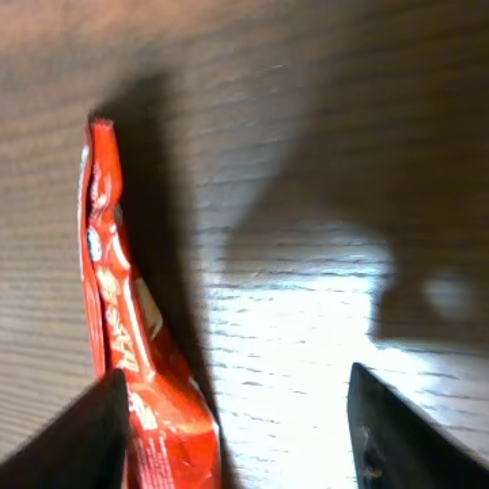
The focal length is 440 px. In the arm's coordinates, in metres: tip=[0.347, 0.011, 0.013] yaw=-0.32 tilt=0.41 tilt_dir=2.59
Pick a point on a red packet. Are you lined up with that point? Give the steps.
Red packet: at (174, 461)
Going straight down, the gripper lands at: (267, 342)
Offset right in the image ≈ -0.024 m
Offset up in the image ≈ -0.041 m
Image right, in the arm's axes = (cos(yaw), sin(yaw)) = (cos(-0.32), sin(-0.32)) = (0.949, -0.315)
Image up, in the arm's axes = (-sin(yaw), cos(yaw)) = (0.315, 0.949)
Move = offset right × image right + offset up × image up = -0.024 × (0.949, -0.315) + (-0.041) × (0.315, 0.949) = (-0.036, -0.031) m
Goal = tip + move = (0.347, 0.011) + (-0.036, -0.031) = (0.311, -0.020) m
Distance to move = √((-0.036)² + (-0.031)²) = 0.048 m
Lined up (within 0.02 m)? 0.048 ≥ 0.02, so no
